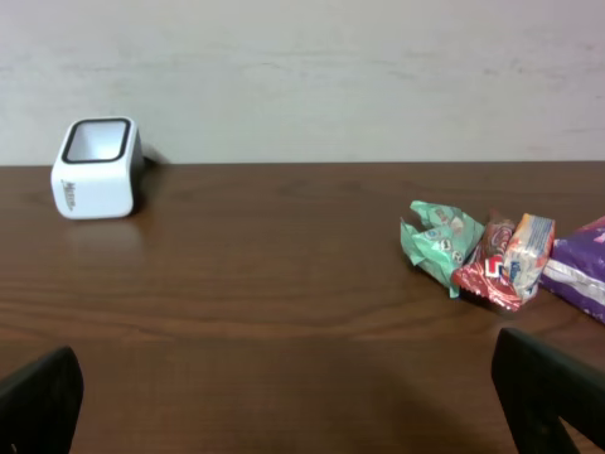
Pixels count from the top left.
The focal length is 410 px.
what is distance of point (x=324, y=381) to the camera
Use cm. about 28.8 cm
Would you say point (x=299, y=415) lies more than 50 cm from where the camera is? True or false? false
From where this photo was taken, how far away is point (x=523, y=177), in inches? about 23.2 in
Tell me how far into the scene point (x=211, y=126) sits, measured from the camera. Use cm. about 57.6 cm
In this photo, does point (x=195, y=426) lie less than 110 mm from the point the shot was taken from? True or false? false
